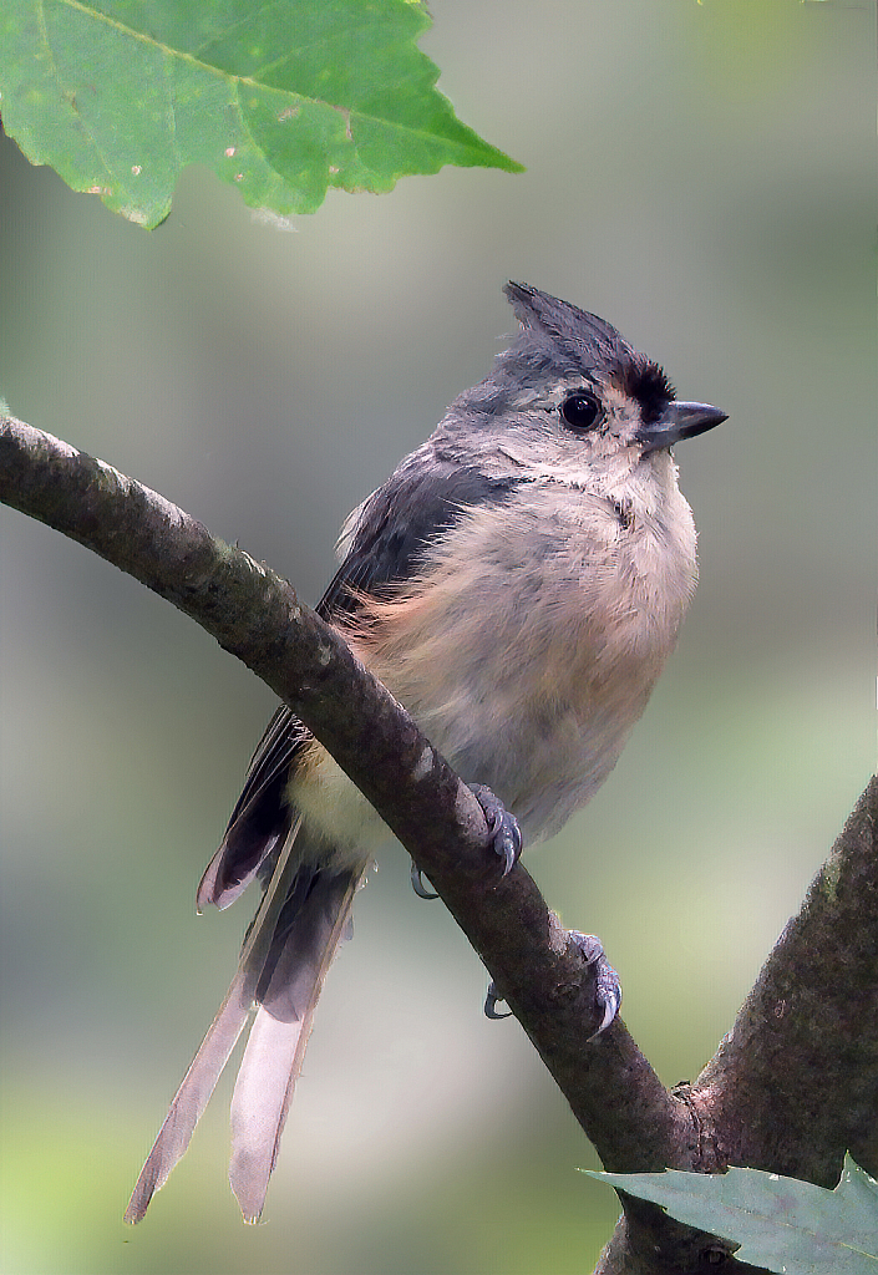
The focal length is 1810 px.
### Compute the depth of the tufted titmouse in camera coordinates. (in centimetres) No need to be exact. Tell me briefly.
That's 24 centimetres.

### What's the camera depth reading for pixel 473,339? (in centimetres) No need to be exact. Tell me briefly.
35 centimetres, roughly.

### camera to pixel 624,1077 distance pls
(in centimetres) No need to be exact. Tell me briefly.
I'd estimate 22 centimetres.

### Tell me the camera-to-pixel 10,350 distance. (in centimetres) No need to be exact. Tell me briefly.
Looks like 34 centimetres.

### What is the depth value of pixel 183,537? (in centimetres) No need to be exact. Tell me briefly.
Close to 17 centimetres.

